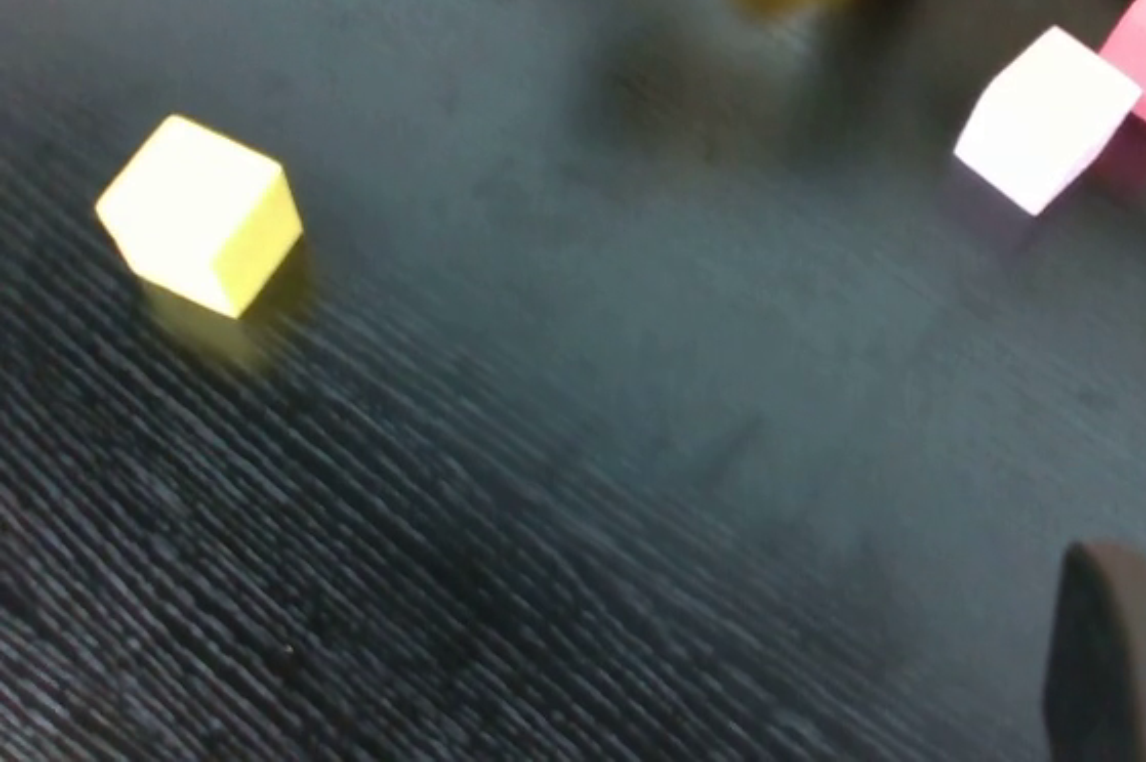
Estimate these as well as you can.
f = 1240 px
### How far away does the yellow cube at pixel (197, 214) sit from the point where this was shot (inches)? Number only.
13.2

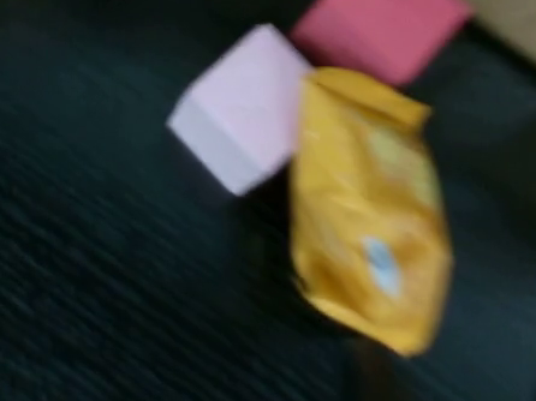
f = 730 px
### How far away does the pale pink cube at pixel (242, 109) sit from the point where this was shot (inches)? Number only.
9.0

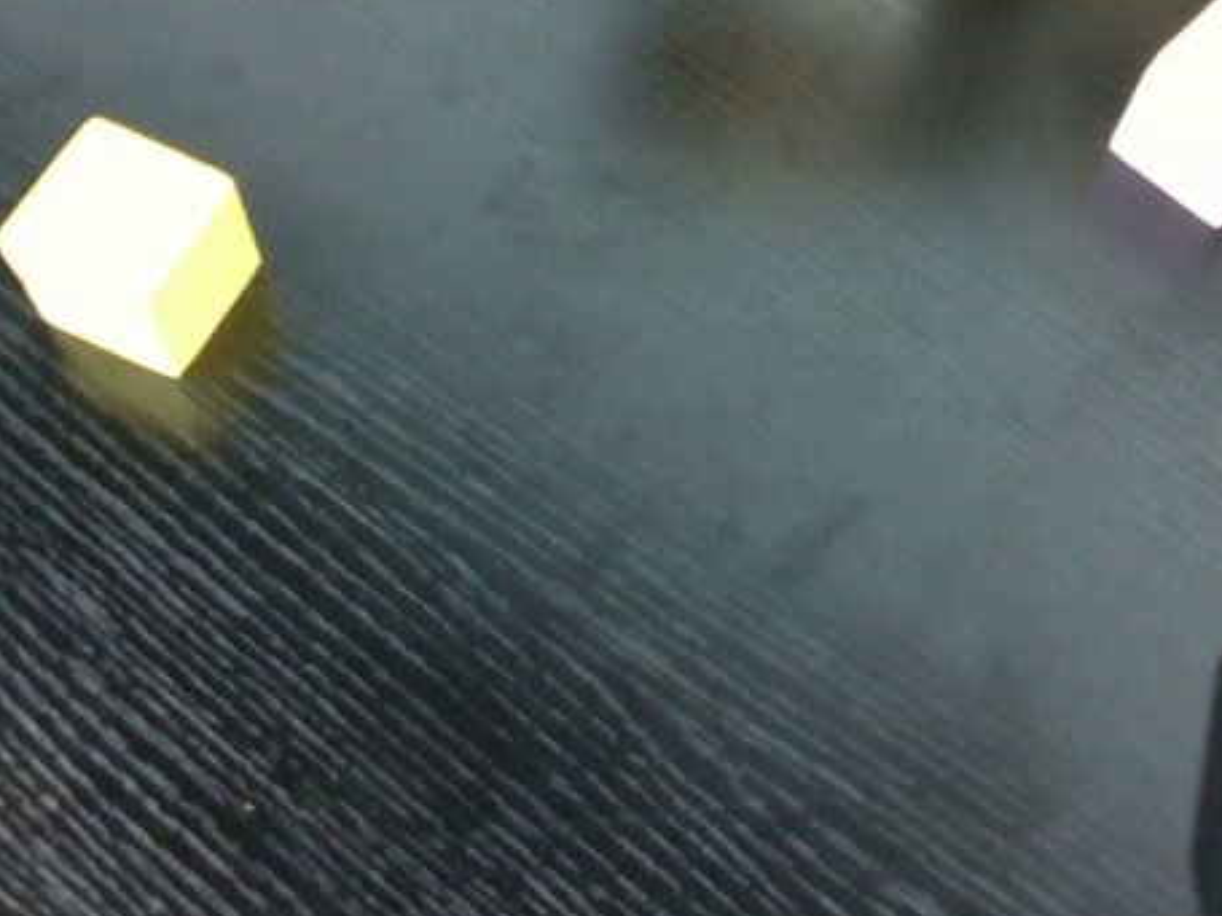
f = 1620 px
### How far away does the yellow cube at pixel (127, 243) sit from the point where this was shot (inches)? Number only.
13.3

